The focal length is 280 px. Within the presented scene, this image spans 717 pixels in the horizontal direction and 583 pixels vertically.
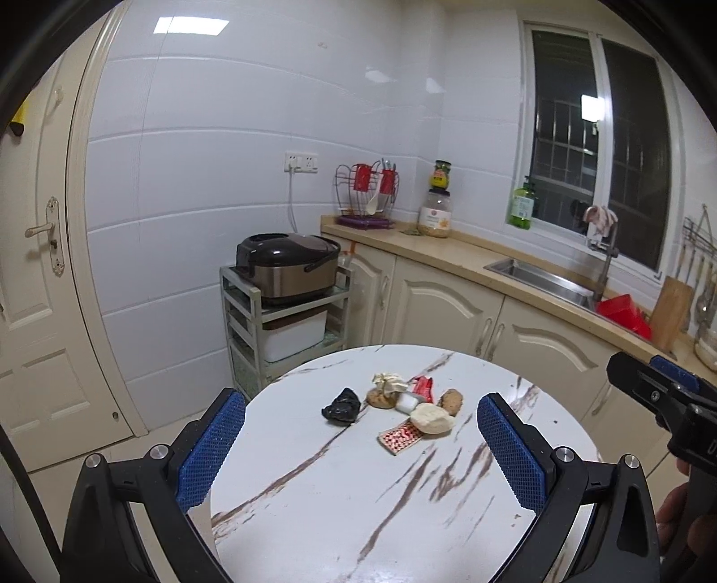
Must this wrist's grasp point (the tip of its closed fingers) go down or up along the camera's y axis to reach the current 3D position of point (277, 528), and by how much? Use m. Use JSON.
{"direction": "down", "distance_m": 0.170}

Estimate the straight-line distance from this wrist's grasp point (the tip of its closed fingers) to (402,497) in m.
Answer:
0.223

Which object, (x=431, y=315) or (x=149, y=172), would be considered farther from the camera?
(x=431, y=315)

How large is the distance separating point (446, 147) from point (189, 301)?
153.4cm

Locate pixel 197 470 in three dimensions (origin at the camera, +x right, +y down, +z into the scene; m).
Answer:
(-0.051, 0.047, 0.073)

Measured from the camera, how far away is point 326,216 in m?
1.392

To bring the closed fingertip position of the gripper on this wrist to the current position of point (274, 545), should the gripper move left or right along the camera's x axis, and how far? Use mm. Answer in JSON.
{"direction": "left", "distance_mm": 80}

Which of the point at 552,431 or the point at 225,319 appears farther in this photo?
the point at 225,319

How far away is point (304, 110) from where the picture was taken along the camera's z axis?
104.4 cm

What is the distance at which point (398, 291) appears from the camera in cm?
123.8

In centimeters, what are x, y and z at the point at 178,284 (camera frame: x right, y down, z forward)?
(-70.6, -13.6, 98.4)

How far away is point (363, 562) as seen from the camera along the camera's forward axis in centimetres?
20.3

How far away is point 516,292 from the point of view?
2.909 ft

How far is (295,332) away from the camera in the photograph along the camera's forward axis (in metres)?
1.187

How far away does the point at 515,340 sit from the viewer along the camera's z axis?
37.10 inches

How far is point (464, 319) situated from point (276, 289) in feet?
2.328

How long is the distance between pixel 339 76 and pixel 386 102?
37.1 centimetres

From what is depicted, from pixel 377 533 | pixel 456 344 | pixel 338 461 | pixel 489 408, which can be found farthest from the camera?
pixel 456 344

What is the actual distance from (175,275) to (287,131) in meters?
0.758

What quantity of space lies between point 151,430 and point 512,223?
209.2 cm

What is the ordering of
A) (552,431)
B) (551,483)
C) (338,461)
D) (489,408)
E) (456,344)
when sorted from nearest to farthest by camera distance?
(551,483), (489,408), (338,461), (552,431), (456,344)

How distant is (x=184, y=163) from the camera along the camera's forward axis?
80.8 centimetres

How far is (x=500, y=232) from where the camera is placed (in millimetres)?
1377

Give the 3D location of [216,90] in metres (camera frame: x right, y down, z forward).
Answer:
(-0.536, -0.859, 0.740)

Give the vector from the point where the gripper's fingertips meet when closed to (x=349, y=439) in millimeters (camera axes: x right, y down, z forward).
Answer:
(-12, 117, 218)

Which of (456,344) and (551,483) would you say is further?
(456,344)

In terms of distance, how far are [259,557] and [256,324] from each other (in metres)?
0.922
